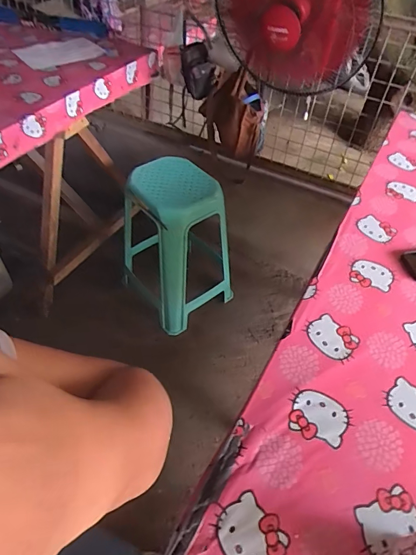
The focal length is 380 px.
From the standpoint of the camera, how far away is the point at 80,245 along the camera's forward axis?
178.7cm

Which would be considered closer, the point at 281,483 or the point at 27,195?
the point at 281,483

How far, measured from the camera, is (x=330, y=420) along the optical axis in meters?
0.541

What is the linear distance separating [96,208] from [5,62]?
64.3cm

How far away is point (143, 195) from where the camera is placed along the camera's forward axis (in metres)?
1.303

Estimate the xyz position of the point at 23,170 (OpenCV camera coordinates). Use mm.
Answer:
(-1159, -674, 2381)

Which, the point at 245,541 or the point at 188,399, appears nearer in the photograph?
the point at 245,541

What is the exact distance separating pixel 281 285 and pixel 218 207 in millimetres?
630

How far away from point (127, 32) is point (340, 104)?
1.149 meters

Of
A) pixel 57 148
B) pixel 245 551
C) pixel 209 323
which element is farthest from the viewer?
pixel 209 323

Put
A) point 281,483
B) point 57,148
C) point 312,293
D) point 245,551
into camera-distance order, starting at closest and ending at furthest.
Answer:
point 245,551
point 281,483
point 312,293
point 57,148

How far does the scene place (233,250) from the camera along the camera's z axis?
1.927m

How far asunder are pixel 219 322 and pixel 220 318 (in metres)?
0.024

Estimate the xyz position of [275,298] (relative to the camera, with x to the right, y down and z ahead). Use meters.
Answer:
(0.318, 0.098, 1.777)

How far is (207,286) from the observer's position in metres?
1.646

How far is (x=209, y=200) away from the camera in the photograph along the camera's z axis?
133.2cm

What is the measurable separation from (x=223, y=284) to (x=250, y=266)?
0.938 feet

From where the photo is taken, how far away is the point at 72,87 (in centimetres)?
125.2

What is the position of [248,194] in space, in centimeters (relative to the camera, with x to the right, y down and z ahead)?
(18.6, -37.9, 173.1)

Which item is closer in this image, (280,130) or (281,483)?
(281,483)

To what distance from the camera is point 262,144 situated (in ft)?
5.055

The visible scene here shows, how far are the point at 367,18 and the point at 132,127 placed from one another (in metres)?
1.089

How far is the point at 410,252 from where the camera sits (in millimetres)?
782
